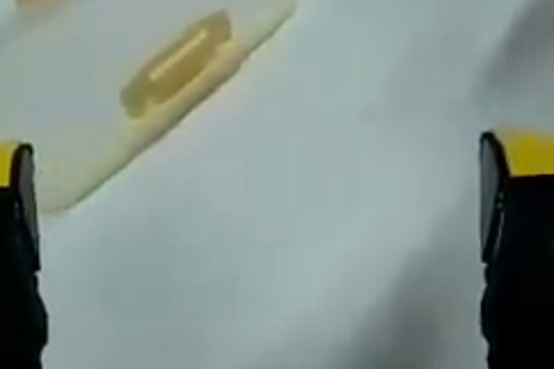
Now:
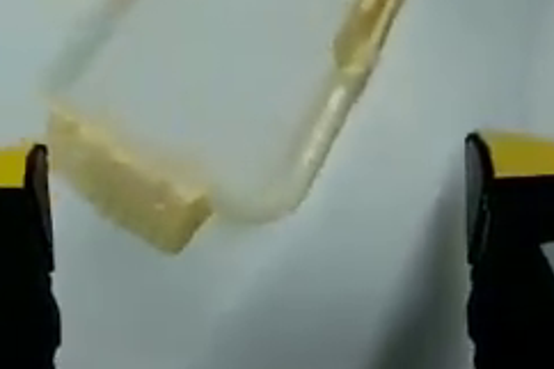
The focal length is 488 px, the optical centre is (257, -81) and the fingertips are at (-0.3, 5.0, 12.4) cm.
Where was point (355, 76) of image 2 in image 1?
[150, 127]
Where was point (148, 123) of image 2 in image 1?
[2, 117]
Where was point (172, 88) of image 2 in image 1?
[28, 97]
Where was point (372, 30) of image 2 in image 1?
[169, 96]
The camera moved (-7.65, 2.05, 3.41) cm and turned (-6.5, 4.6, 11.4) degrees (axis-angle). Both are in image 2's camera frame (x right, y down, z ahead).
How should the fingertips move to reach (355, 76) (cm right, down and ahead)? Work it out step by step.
Match in image 1: (150, 127)
Lens distortion: large, but it has little effect on this depth
Without the rotation = (150, 127) rotated by (6.5, -4.6, -11.4) degrees = (151, 88)
Parallax in x = 151 - 355 = -204 px
Pixels from centre = 151 - 257 = -106 px
Depth = (focal length * move right - pixels from centre * move ahead) / parallax = (488 * (-7.65) - (-106) * 3.41) / (-204) = (-3733.2 - (-361.46)) / (-204) = -3371.74 / (-204) = 16.5 cm
Right of the camera ≈ 3.5 cm
Down from the camera ≈ 5.6 cm
From the fingertips = (right, down, depth) - fingertips = (3.5, 5.6, 16.5) - (-0.3, 5.0, 12.4) = (3.8, 0.6, 4.1) cm
Between the fingers? no
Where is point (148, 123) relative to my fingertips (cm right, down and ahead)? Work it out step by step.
Match in image 1: (2, 117)
Lens distortion: too large to triangulate
Depth ≈ 16.0 cm
Right of the camera ≈ -3.9 cm
Down from the camera ≈ 7.3 cm
From the fingertips = (right, down, depth) - fingertips = (-3.9, 7.3, 16.0) - (-0.3, 5.0, 12.4) = (-3.6, 2.3, 3.6) cm
Between the fingers? no
